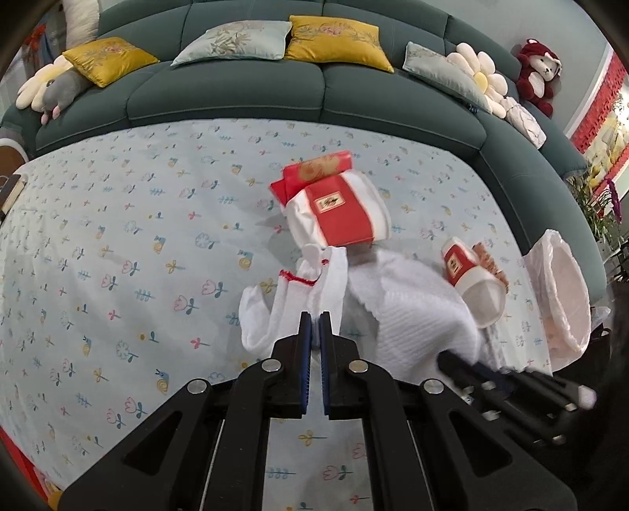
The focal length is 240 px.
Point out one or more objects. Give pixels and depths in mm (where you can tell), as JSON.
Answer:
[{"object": "smaller red-and-white paper cup", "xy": [476, 279], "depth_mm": 168}, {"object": "red drawstring", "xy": [287, 275]}, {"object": "dark green curved sofa", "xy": [236, 90], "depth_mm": 595}, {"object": "pale blue floral-print cloth", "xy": [118, 244], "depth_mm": 201}, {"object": "white textured paper towel", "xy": [409, 311], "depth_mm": 150}, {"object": "large red-and-white paper cup", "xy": [346, 212], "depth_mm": 230}]

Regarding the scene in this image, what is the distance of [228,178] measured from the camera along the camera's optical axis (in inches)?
10.71

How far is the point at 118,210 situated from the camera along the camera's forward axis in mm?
221

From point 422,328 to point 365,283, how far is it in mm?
62

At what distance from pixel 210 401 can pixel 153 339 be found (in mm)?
149

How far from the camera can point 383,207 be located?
229 millimetres

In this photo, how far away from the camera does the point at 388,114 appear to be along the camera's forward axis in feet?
2.25

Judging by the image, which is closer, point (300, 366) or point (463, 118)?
point (300, 366)

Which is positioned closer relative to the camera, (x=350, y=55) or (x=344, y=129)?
(x=344, y=129)

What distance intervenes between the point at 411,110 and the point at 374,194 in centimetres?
68.6

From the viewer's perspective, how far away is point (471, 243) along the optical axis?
282 millimetres

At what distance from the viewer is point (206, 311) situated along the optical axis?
0.619ft

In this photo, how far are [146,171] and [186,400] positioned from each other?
322 millimetres

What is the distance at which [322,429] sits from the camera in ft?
0.50

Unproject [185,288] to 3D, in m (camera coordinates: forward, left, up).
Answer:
(0.195, 0.117, -0.030)

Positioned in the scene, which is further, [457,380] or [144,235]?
[144,235]

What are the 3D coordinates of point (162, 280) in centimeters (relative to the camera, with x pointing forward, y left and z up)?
(19.3, 14.3, -2.3)

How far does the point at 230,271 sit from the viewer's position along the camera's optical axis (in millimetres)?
211
